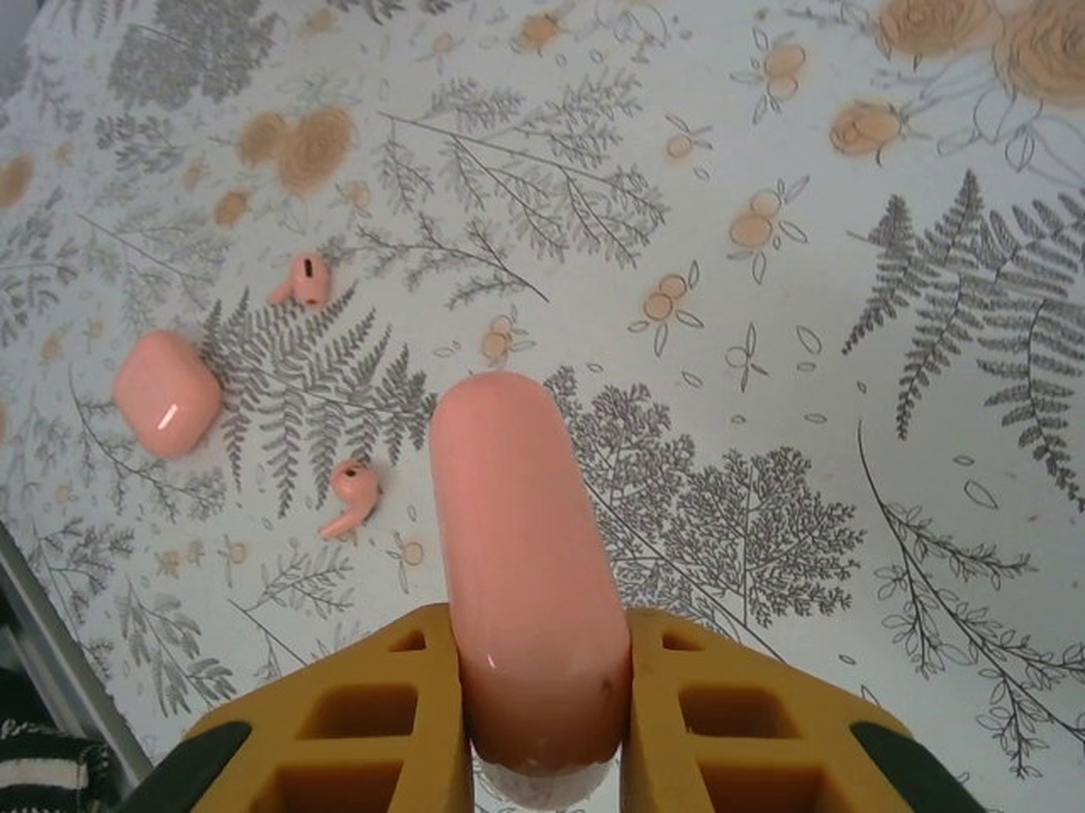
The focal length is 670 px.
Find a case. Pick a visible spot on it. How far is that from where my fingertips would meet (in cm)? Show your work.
Where the fingertips would meet: at (548, 648), depth ≈ 9.4 cm
Case: at (517, 559), depth ≈ 8.0 cm
Ahead = object depth − fingertip depth = 8.0 − 9.4 = -1.4 cm
Right of the fingertips ≈ -0.4 cm
Down from the fingertips ≈ -1.6 cm
Total distance = √(ahead² + right² + down²) = √((-1.4)² + (-0.4)² + (-1.6)²) = 2.2 cm
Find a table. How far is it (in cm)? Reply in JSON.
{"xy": [884, 559], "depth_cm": 17.3}
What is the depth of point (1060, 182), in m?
0.18
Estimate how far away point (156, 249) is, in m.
0.35
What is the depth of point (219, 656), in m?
0.27
